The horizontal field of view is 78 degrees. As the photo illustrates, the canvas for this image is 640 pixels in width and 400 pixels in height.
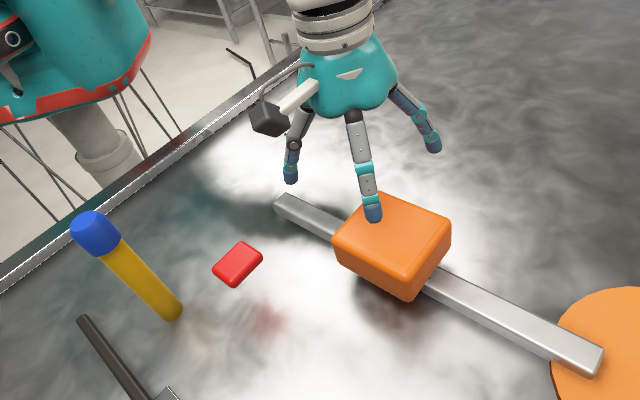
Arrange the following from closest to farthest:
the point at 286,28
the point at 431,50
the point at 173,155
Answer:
the point at 173,155 < the point at 431,50 < the point at 286,28

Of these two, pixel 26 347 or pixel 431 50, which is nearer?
pixel 26 347

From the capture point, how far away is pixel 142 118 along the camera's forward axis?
2846mm

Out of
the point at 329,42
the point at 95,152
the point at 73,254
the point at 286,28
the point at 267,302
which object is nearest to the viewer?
the point at 329,42

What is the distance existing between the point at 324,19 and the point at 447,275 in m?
0.283

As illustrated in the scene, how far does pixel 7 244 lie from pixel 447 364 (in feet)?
8.415

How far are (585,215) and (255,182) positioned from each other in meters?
0.444

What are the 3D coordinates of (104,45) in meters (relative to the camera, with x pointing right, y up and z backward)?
(-0.366, 0.262, -0.673)

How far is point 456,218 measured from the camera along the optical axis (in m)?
0.492

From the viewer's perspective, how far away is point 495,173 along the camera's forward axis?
0.529 meters

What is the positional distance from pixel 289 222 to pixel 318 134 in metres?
0.196

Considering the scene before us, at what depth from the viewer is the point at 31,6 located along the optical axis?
1.989ft

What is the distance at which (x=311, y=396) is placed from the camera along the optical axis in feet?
1.259

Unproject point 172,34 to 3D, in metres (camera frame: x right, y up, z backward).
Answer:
(-1.470, 1.649, -3.951)

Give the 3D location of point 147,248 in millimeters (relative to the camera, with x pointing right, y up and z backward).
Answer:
(-251, -71, -577)

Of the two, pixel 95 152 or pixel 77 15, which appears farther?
pixel 95 152

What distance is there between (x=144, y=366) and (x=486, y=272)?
395 millimetres

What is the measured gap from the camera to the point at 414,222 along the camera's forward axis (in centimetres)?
41.3

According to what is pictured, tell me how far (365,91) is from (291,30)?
10.985ft

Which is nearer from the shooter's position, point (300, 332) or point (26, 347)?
point (300, 332)

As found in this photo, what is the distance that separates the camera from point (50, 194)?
7.945 feet

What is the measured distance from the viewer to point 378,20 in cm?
94.3

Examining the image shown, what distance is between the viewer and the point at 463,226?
0.482 meters
